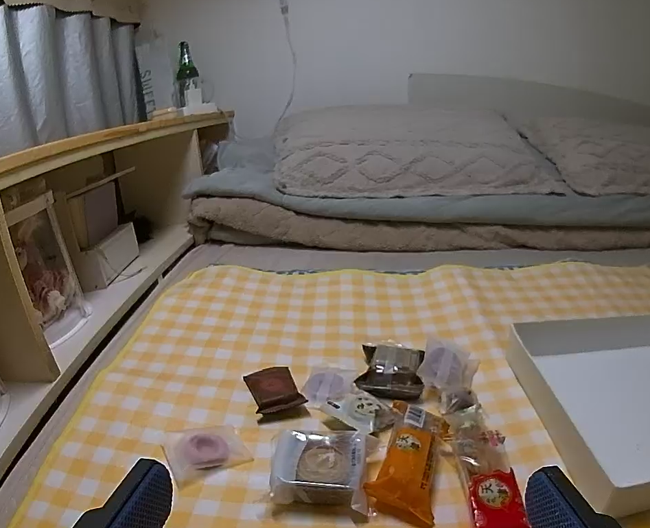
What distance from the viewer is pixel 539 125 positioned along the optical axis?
105.7 centimetres

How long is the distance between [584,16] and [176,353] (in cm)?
150.4

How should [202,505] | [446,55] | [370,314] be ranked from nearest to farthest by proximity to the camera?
[202,505] < [370,314] < [446,55]

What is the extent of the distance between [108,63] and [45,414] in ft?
3.388

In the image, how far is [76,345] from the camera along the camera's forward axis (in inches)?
23.41

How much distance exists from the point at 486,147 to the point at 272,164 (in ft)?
1.752

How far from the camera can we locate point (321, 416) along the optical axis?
1.388 ft

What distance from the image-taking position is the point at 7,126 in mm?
699

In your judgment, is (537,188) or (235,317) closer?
(235,317)

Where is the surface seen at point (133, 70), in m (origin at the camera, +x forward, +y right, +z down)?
(1.215, -0.616, -0.650)

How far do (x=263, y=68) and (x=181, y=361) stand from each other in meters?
1.058

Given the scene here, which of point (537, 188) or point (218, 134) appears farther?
point (218, 134)

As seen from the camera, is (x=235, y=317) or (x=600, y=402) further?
(x=235, y=317)

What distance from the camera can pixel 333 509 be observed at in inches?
12.06

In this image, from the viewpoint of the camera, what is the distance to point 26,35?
738 mm

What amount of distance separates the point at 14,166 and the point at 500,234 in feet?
2.855

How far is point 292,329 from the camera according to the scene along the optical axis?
1.966 feet

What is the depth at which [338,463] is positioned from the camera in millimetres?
338

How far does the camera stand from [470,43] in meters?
1.168

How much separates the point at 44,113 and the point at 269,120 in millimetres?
698

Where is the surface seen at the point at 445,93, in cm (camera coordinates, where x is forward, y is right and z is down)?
(122.4, 35.8, -53.4)

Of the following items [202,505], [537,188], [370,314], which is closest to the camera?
[202,505]

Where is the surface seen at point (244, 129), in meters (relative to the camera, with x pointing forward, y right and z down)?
(1.339, -0.260, -0.438)
